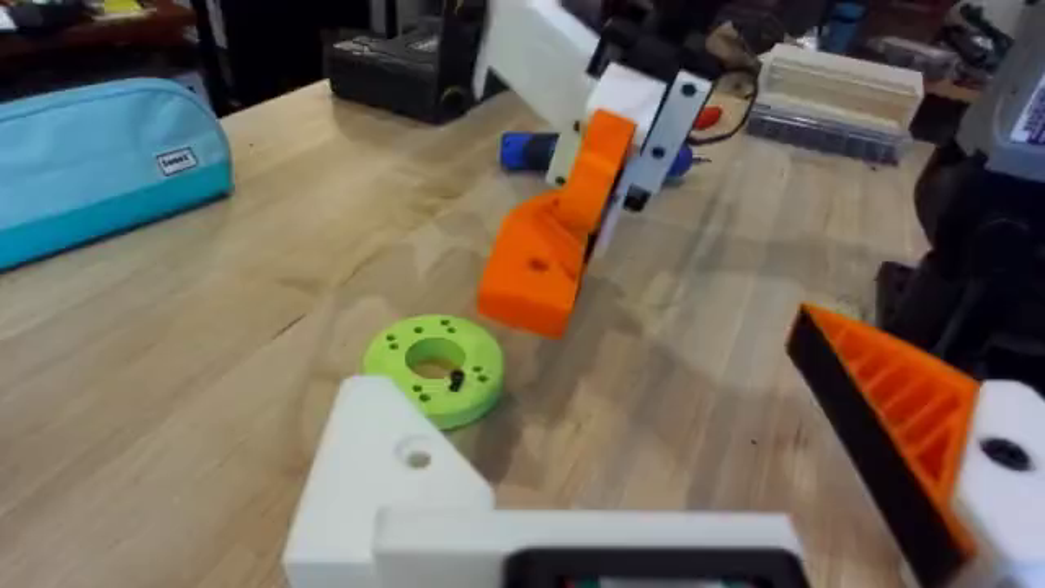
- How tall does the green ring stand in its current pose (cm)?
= 1.9
